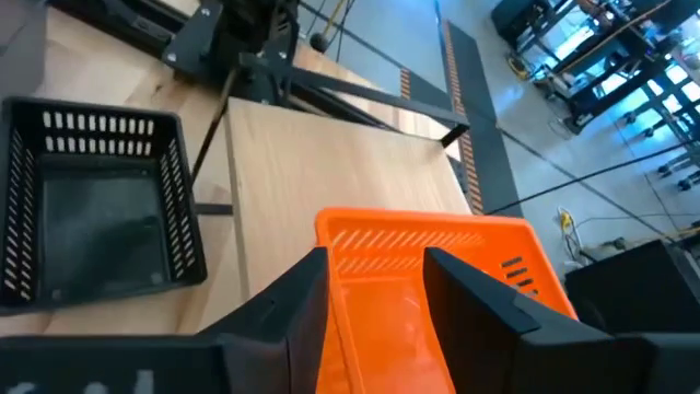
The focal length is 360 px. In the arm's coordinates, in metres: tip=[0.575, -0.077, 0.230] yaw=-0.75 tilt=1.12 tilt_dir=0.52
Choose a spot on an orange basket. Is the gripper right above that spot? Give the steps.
Orange basket: pixel (368, 236)
Spot straight below the gripper: (205, 390)
Error right in the image: about 0.023 m
Error up in the image: about 0.039 m
Image right, in the arm's axes = (cos(yaw), sin(yaw)) = (cos(-0.75), sin(-0.75)) = (0.732, -0.682)
Image up, in the arm's axes = (-sin(yaw), cos(yaw)) = (0.682, 0.732)
Move = error right * image right + error up * image up = 0.023 * (0.732, -0.682) + 0.039 * (0.682, 0.732) = (0.043, 0.013) m
Target = tip + move = (0.575, -0.077) + (0.043, 0.013) = (0.618, -0.064) m
Length of the move = sqrt(0.043^2 + 0.013^2) = 0.045 m
Lined up (within 0.02 m)? 0.045 >= 0.02, so no
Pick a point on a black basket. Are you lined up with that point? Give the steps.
Black basket: pixel (101, 240)
Spot straight below the gripper: (205, 390)
Error right in the image: about -0.107 m
Error up in the image: about 0.096 m
Image right, in the arm's axes = (cos(yaw), sin(yaw)) = (cos(-0.75), sin(-0.75)) = (0.732, -0.682)
Image up, in the arm's axes = (-sin(yaw), cos(yaw)) = (0.682, 0.732)
Move = error right * image right + error up * image up = -0.107 * (0.732, -0.682) + 0.096 * (0.682, 0.732) = (-0.013, 0.143) m
Target = tip + move = (0.575, -0.077) + (-0.013, 0.143) = (0.562, 0.066) m
Length of the move = sqrt((-0.013)^2 + 0.143^2) = 0.144 m
Lined up (within 0.02 m)? 0.144 >= 0.02, so no
